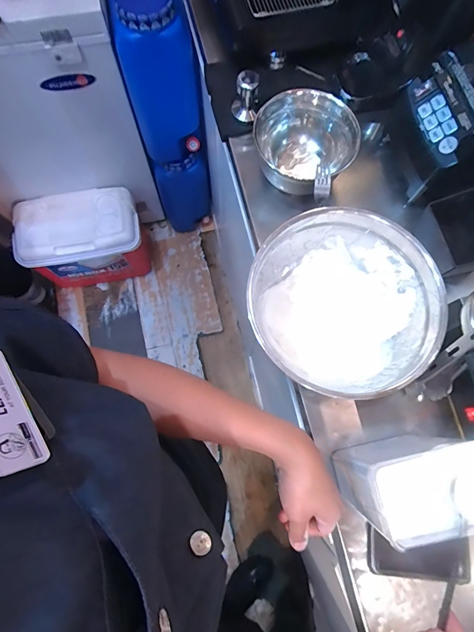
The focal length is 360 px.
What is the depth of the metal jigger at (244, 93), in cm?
65.4
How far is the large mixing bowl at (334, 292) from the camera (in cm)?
51.9
